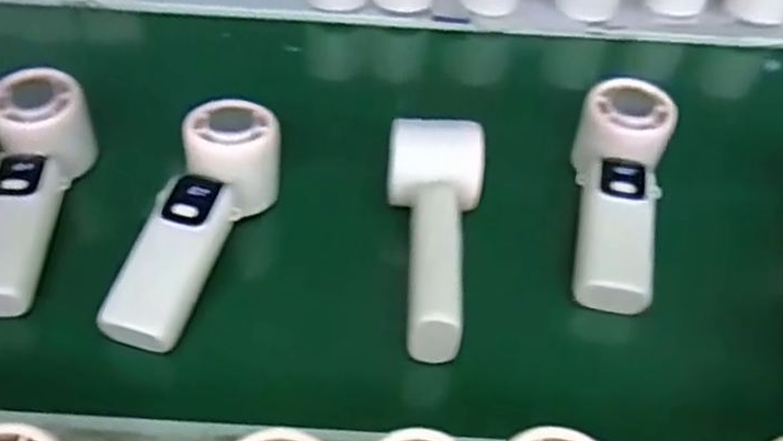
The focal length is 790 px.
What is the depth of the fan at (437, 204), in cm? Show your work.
Edge pixels: (438, 118), (424, 362)
True span ≈ 14.0 cm
Span in the image = √((438 - 424)² + (362 - 118)²) = 244 px
Depth = focal length × true span / span in the image = 790 × 14.0 / 244 = 45.3 cm
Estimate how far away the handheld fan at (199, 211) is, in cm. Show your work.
Edge pixels: (253, 102), (144, 350)
True span ≈ 15.6 cm
Span in the image = √((253 - 144)² + (350 - 102)²) = 271 px
Depth = focal length × true span / span in the image = 790 × 15.6 / 271 = 45.5 cm
